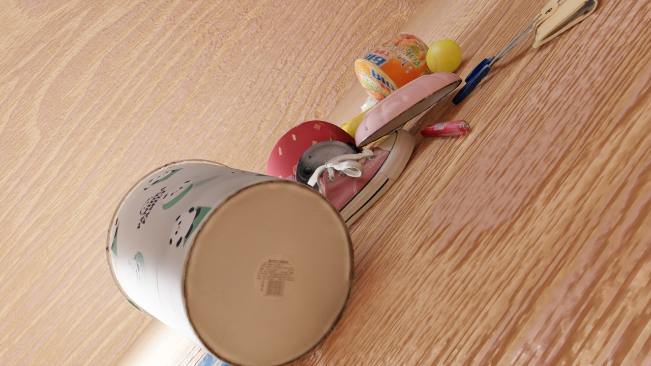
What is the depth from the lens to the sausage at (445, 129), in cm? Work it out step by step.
Edge pixels: (420, 132), (469, 126)
Real size across the line of sight ≈ 6.8 cm
Apparent size = √((469 − 420)² + (132 − 126)²) = 49 px
Focal length ≈ 470 px
Depth = focal length × real size ÷ apparent size = 470 × 6.8 ÷ 49 = 65.2 cm
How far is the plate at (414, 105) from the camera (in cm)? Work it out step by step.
Edge pixels: (354, 141), (457, 75)
Real size across the line of sight ≈ 19.5 cm
Apparent size = √((457 − 354)² + (141 − 75)²) = 122 px
Depth = focal length × real size ÷ apparent size = 470 × 19.5 ÷ 122 = 75.1 cm
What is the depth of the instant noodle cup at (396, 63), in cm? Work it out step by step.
Edge pixels: (360, 84), (427, 46)
Real size across the line of sight ≈ 15.6 cm
Apparent size = √((427 − 360)² + (84 − 46)²) = 77 px
Depth = focal length × real size ÷ apparent size = 470 × 15.6 ÷ 77 = 95.2 cm
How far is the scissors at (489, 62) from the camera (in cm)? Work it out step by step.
Edge pixels: (452, 101), (540, 14)
Real size across the line of sight ≈ 17.3 cm
Apparent size = √((540 − 452)² + (101 − 14)²) = 124 px
Depth = focal length × real size ÷ apparent size = 470 × 17.3 ÷ 124 = 65.6 cm
